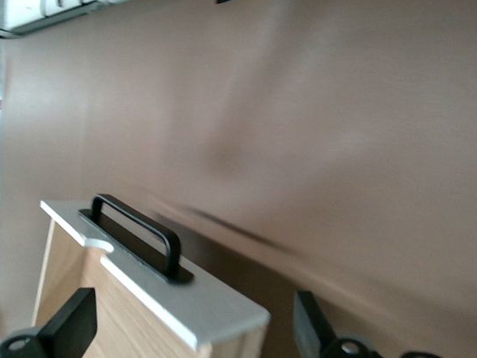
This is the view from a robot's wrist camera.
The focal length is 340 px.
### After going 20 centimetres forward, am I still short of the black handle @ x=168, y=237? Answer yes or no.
no

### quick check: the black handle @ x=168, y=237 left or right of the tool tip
left

